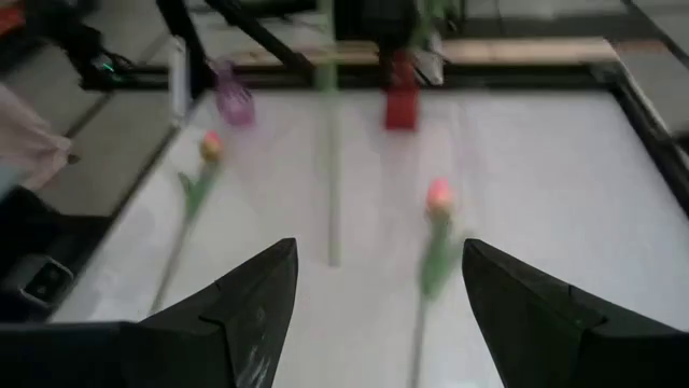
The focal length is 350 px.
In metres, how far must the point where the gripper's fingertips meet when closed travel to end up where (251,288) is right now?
0.049

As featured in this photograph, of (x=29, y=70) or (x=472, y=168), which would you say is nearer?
(x=472, y=168)

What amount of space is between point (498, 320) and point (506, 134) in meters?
0.508

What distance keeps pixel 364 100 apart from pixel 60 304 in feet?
1.693

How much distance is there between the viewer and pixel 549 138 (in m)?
0.517

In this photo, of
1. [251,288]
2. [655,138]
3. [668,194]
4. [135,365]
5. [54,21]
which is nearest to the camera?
[135,365]

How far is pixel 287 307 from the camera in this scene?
94 millimetres

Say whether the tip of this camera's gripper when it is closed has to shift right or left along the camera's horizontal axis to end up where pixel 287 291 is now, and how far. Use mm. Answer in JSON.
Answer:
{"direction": "left", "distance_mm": 27}

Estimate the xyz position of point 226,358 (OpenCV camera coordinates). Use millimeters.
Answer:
(-21, 28, 59)

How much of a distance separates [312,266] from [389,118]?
0.892 feet

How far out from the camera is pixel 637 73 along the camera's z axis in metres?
2.006

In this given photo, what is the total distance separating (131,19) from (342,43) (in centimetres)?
342.4

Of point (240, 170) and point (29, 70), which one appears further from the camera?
point (29, 70)

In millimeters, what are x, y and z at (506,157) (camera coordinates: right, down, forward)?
(225, -55, 498)

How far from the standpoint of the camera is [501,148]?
512 mm

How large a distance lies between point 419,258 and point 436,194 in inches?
3.35

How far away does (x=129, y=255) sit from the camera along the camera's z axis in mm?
437

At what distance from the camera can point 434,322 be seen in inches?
13.92

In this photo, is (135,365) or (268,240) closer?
(135,365)

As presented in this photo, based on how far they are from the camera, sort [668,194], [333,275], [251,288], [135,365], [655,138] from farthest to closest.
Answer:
[655,138] → [668,194] → [333,275] → [251,288] → [135,365]

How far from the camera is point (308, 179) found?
1.650 feet

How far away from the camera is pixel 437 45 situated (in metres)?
0.637

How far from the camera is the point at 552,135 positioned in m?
0.522

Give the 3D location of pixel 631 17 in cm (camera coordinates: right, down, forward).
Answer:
(200.6, -127.1, 244.9)

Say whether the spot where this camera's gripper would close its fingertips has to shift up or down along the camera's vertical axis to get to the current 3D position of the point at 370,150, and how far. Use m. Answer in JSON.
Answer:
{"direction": "up", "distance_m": 0.088}

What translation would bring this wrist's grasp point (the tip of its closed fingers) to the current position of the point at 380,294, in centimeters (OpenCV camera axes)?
(2.3, 8.9, 26.9)

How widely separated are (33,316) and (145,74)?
513mm
